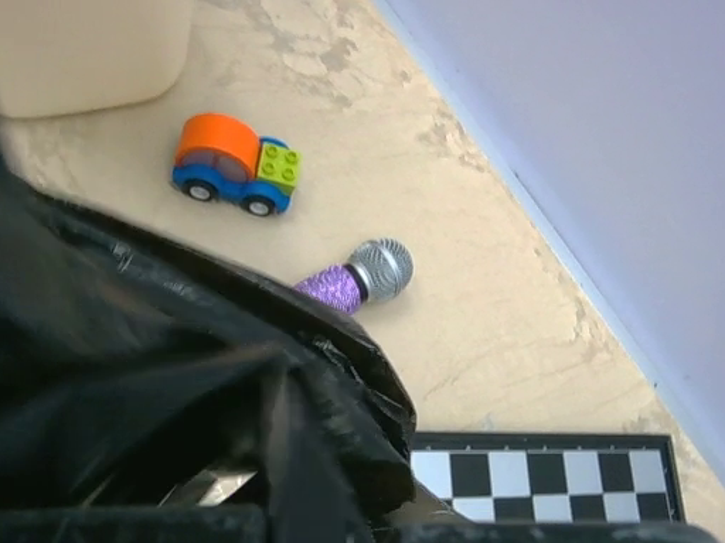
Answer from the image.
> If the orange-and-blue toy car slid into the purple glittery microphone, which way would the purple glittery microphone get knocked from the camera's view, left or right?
right
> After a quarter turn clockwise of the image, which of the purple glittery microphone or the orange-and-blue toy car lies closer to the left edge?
the purple glittery microphone
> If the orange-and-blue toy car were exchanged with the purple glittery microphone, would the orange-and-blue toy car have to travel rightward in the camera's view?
yes
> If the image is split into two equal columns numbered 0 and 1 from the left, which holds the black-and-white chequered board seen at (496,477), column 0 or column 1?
column 1
